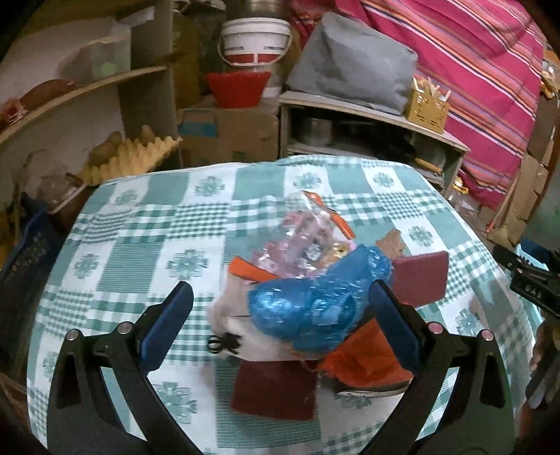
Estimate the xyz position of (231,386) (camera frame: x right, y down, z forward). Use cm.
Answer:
(-3.8, 13.0, 13.2)

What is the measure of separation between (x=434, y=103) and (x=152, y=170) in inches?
37.23

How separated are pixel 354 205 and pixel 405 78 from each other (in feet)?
2.12

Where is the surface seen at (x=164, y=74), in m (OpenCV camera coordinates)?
(-0.358, -0.462, 0.480)

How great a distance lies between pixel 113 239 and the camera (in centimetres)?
23.4

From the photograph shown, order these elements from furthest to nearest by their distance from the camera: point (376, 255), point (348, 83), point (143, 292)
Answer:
point (348, 83) > point (143, 292) > point (376, 255)

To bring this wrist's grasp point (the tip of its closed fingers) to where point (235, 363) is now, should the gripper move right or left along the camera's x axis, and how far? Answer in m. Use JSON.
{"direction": "left", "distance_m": 0.036}

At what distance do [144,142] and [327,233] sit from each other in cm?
68.8

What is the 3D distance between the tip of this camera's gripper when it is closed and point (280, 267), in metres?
0.05

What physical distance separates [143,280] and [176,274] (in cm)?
4.1

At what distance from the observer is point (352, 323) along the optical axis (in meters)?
0.12

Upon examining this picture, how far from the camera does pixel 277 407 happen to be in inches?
4.55

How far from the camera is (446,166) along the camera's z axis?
68.1 centimetres

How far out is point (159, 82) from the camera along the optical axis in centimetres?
49.9

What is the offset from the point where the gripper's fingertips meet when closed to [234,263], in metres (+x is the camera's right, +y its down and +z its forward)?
(-0.039, 0.001, 0.053)

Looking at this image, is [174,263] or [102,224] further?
[102,224]

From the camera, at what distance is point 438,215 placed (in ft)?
1.00

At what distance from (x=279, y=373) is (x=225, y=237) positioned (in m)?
0.17

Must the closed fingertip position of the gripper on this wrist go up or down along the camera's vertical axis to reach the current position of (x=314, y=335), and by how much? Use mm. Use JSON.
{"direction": "down", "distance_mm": 31}

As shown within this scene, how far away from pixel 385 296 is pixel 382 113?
743 millimetres

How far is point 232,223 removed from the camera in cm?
27.2

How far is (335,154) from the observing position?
2.580 ft

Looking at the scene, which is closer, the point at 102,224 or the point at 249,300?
the point at 249,300

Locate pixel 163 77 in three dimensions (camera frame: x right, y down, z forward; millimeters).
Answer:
(-363, -454, 487)

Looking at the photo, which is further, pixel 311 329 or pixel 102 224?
pixel 102 224

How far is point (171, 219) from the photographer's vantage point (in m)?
0.27

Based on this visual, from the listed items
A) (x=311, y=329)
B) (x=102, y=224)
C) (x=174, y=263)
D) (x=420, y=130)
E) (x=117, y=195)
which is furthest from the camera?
(x=420, y=130)
